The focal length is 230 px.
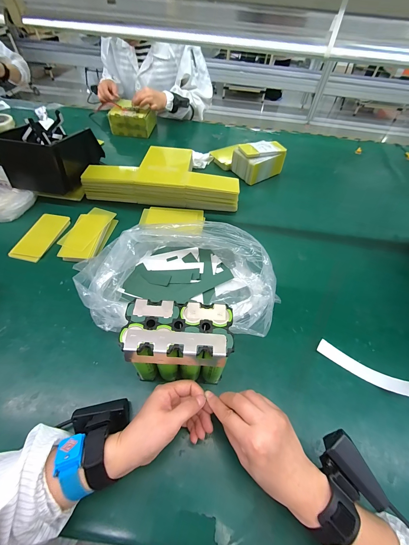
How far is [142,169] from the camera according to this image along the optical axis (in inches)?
25.19

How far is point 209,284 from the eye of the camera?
457 mm

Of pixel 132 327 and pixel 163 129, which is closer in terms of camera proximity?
pixel 132 327

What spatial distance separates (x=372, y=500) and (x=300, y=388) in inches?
5.75

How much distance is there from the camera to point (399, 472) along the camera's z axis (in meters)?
0.325

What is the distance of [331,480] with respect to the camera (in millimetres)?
260

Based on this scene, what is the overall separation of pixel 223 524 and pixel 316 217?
66.2 cm

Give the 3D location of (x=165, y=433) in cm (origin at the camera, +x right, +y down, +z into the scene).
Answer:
(-4.6, 18.8, 27.2)

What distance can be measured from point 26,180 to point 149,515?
29.58 inches

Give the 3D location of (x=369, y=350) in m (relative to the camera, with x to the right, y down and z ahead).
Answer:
(0.303, 0.143, 0.429)

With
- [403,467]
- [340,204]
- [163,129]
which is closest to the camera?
[403,467]

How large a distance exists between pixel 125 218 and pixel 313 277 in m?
0.494

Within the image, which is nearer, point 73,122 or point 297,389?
point 297,389

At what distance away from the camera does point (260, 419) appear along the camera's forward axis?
0.264 meters

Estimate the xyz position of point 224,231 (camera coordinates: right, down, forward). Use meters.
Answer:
(0.036, -0.072, 0.414)

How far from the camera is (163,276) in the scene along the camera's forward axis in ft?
1.573

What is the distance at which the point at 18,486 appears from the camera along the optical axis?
0.238 m

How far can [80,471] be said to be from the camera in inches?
10.08

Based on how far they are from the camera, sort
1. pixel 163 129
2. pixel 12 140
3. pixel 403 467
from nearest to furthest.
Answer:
pixel 403 467 < pixel 12 140 < pixel 163 129

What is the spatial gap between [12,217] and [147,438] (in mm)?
615

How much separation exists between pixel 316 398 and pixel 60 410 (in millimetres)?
393

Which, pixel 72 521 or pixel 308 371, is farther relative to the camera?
pixel 308 371

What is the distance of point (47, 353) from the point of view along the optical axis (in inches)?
15.63
